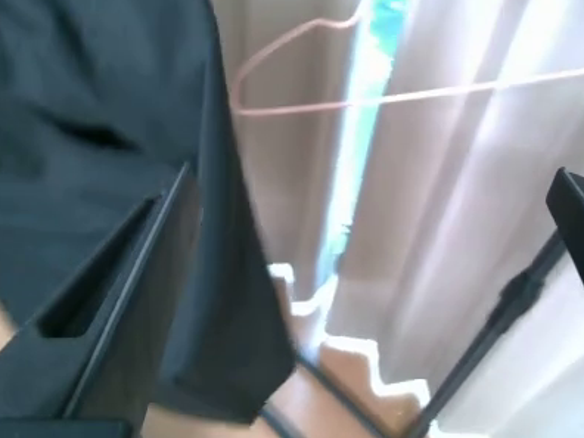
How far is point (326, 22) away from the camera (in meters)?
0.810

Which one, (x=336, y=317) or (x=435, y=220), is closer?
(x=435, y=220)

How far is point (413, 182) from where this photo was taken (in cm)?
84.5

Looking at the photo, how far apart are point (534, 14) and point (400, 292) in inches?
25.90

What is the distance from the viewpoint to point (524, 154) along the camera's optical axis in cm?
64.4

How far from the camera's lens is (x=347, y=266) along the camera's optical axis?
106.3 cm

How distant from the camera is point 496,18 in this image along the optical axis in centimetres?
56.8

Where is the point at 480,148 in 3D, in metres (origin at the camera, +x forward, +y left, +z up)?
(0.648, -0.266, 0.100)

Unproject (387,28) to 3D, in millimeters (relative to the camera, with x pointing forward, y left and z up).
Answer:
(705, -145, 289)

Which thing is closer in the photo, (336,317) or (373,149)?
(373,149)

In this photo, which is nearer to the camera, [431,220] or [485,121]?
[485,121]

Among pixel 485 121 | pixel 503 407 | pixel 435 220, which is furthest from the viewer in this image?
pixel 503 407

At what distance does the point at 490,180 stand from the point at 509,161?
44 millimetres

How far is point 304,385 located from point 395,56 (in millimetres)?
896

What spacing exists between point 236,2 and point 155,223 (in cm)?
84.1

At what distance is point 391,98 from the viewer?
2.332 feet

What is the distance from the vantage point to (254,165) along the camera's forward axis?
1.152 meters

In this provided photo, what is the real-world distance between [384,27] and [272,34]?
0.846 feet

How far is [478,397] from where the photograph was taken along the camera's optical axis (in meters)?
0.998

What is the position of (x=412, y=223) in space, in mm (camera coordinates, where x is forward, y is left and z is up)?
(925, -239, -9)

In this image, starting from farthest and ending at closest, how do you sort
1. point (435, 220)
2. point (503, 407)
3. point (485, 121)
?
1. point (503, 407)
2. point (435, 220)
3. point (485, 121)

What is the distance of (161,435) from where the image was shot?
115.6cm

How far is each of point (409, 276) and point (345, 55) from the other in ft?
1.488
